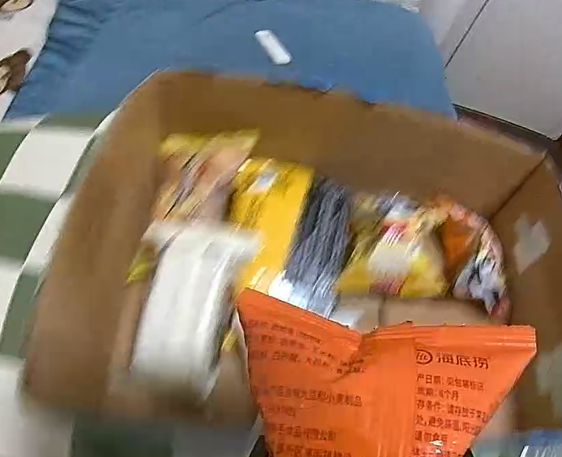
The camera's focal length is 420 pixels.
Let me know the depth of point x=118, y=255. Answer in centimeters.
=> 28.4 cm
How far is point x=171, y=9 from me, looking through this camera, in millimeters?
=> 1160 mm
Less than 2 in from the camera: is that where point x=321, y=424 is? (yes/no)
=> no
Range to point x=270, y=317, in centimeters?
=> 10.6 cm
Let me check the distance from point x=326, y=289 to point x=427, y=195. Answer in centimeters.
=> 15.0 cm
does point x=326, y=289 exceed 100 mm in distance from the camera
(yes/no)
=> yes
